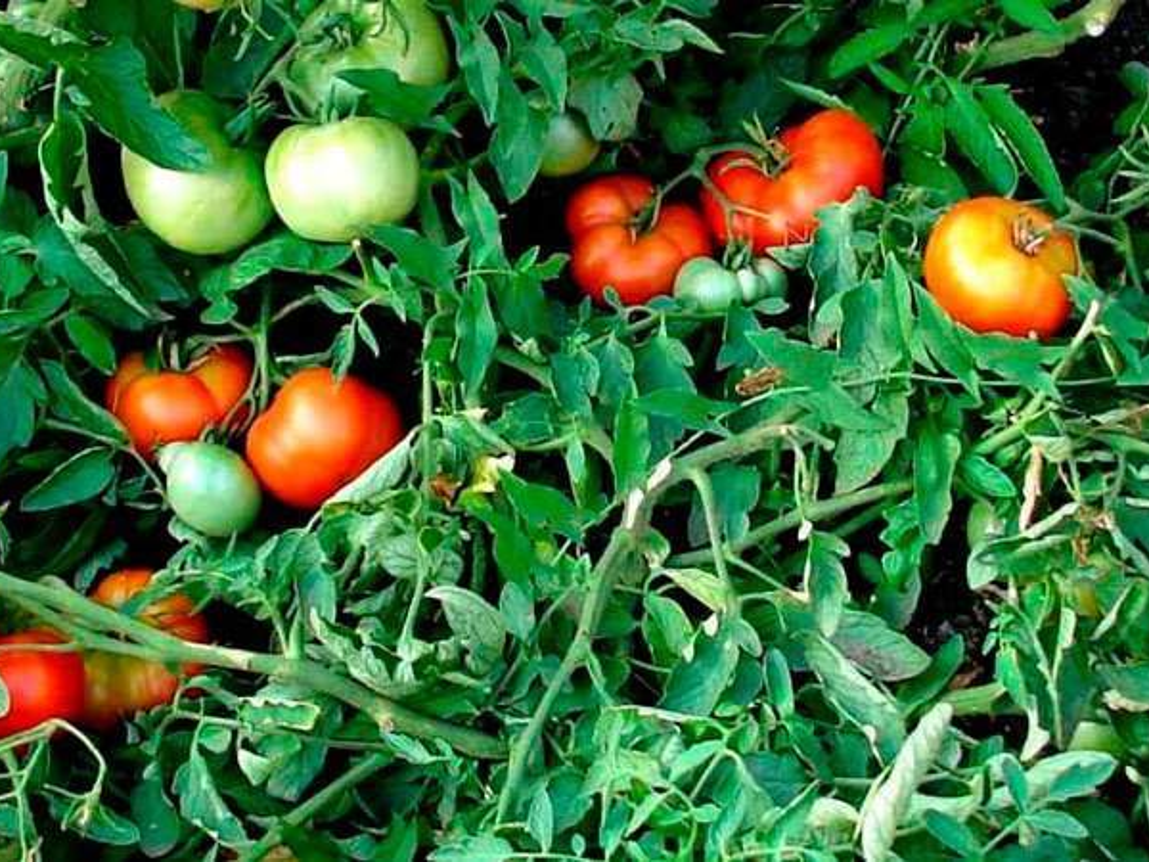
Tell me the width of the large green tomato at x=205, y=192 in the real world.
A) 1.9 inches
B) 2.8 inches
B
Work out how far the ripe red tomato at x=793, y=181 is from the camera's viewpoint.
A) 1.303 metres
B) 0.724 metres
A
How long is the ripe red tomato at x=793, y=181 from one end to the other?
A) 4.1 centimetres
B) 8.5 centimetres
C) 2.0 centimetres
B
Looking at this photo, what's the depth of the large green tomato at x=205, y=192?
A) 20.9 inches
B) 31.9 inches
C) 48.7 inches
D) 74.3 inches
C
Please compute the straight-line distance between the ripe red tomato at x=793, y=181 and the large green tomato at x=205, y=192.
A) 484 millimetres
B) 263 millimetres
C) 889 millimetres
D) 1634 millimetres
B
